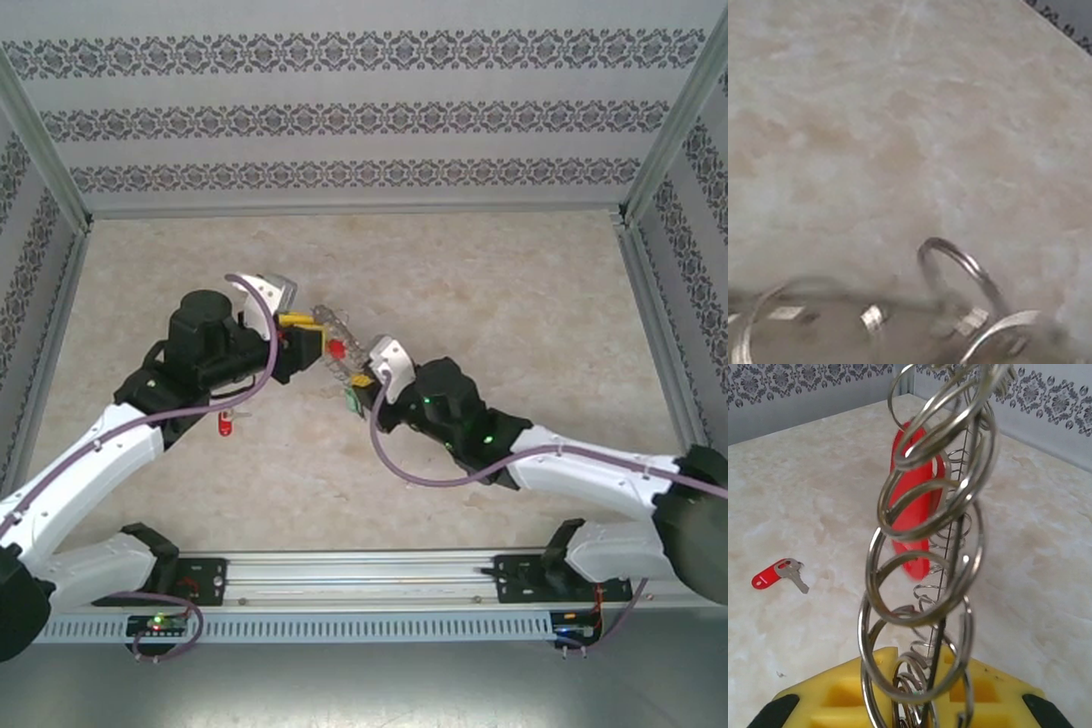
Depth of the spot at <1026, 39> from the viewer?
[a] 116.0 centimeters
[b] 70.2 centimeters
[b] 70.2 centimeters
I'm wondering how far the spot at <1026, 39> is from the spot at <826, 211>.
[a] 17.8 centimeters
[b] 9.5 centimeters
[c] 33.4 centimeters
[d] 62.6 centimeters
[c] 33.4 centimeters
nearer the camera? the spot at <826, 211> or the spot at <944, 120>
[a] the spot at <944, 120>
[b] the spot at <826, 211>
[b] the spot at <826, 211>
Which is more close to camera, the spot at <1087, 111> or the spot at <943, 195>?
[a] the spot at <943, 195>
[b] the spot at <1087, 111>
[a] the spot at <943, 195>
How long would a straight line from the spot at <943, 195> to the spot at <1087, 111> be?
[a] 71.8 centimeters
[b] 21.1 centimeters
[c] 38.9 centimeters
[b] 21.1 centimeters
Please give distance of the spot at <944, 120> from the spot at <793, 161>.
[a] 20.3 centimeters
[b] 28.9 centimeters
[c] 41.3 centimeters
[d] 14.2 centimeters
[d] 14.2 centimeters
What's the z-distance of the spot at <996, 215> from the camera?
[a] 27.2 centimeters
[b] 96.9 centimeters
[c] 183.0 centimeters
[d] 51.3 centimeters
[d] 51.3 centimeters
